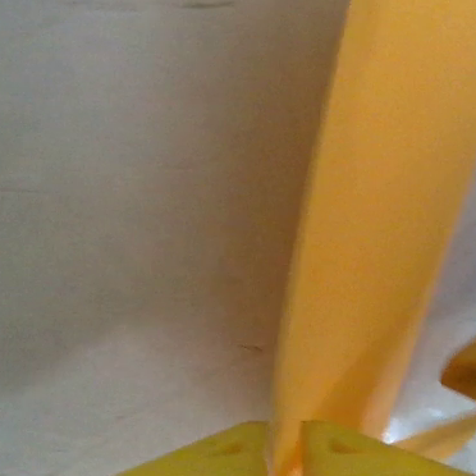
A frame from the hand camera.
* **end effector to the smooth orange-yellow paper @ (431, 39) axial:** 65 millimetres.
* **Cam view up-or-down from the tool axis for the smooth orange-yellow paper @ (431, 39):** Up.
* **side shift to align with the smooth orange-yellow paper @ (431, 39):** 36 millimetres to the right.
